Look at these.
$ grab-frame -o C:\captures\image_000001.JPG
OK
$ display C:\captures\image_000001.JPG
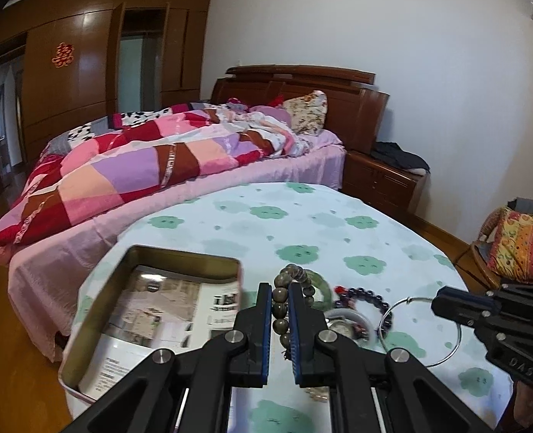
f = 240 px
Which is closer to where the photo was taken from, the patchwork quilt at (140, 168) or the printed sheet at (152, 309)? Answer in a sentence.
For the patchwork quilt at (140, 168) versus the printed sheet at (152, 309), closer to the camera is the printed sheet.
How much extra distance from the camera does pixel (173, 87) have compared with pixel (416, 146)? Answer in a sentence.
Seen from the camera, pixel (173, 87) lies further off than pixel (416, 146) by about 52.0 in.
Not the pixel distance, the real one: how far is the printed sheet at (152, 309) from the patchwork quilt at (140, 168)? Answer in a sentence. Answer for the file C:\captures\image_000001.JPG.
The direct distance between the printed sheet at (152, 309) and the patchwork quilt at (140, 168) works out to 26.7 in.
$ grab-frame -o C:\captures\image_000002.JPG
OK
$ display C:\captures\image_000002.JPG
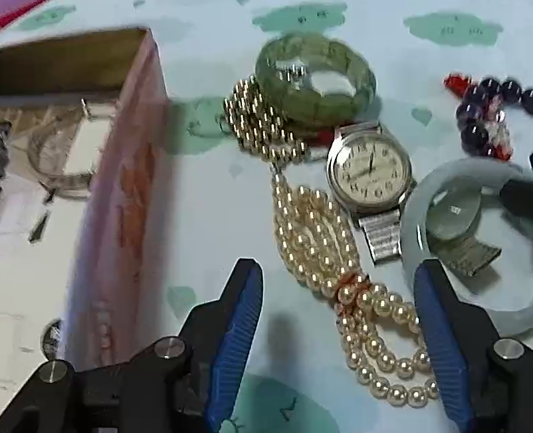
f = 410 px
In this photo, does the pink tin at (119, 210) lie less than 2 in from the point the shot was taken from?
No.
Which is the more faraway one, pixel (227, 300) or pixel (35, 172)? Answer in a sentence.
Ranking pixel (227, 300) and pixel (35, 172) by depth, the farther comes out as pixel (35, 172).
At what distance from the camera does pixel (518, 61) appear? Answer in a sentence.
Seen from the camera, pixel (518, 61) lies at a depth of 8.2 in.
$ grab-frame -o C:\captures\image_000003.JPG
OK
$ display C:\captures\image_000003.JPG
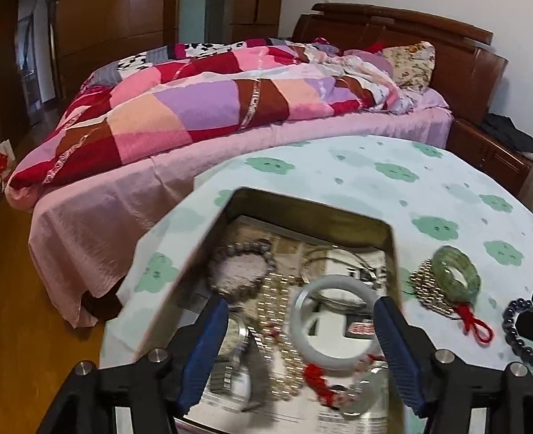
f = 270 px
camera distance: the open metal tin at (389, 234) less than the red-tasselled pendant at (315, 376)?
No.
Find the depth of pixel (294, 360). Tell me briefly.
The z-distance from the camera to pixel (294, 360) is 6.5 in.
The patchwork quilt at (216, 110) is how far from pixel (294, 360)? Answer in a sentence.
Taking depth into account, pixel (294, 360) and the patchwork quilt at (216, 110) are 28.9 in apart.
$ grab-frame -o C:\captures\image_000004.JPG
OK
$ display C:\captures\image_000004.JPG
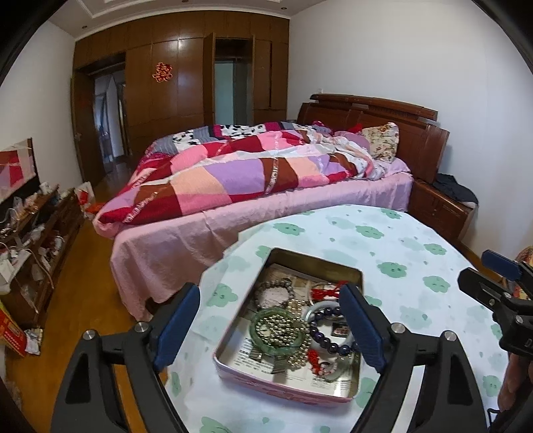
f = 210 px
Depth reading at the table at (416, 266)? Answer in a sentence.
The z-distance from the camera to the table at (416, 266) is 13.2 in.
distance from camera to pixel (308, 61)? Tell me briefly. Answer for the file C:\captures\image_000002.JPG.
The distance from the camera to pixel (308, 61) is 8.7 in.
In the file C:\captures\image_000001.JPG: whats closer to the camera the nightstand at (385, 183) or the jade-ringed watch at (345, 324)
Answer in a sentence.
For the nightstand at (385, 183) versus the jade-ringed watch at (345, 324), closer to the camera is the jade-ringed watch.
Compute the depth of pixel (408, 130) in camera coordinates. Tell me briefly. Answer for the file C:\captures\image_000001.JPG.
Pixel (408, 130) sits 56.0 in from the camera.
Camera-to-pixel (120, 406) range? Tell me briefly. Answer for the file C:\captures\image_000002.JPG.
Along the camera's viewing axis, pixel (120, 406) is 2.7 in out.
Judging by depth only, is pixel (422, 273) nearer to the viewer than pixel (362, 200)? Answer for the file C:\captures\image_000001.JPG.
Yes.
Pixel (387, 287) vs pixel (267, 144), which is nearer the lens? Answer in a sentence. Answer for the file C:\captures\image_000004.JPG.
Between pixel (387, 287) and pixel (267, 144), the one that comes first in depth is pixel (387, 287).
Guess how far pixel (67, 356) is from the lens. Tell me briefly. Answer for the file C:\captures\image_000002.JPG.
The camera is separated from pixel (67, 356) by 3.6 in.
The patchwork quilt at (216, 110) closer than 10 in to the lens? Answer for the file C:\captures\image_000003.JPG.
No.
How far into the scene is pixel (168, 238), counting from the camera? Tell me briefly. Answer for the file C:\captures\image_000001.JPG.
The depth of pixel (168, 238) is 13.8 in.
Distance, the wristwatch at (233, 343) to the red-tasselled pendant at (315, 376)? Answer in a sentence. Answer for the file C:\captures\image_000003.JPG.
As the crow flies, the wristwatch at (233, 343) to the red-tasselled pendant at (315, 376) is 2.3 in.
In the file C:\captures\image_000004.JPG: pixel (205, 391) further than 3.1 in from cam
Yes.
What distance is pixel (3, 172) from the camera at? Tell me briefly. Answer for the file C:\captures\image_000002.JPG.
The photo places pixel (3, 172) at a depth of 7.5 in.
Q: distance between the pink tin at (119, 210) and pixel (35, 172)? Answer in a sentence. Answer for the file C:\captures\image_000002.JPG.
A straight line from the pink tin at (119, 210) to pixel (35, 172) would be 3.4 in long.
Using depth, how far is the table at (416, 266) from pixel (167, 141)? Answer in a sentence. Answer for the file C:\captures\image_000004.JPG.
Measured in 3D, the distance from the table at (416, 266) to pixel (167, 141) is 73.8 in.
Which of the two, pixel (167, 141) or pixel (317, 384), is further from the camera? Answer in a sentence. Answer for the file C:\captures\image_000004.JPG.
As for pixel (167, 141) and pixel (317, 384), the farther away is pixel (167, 141).
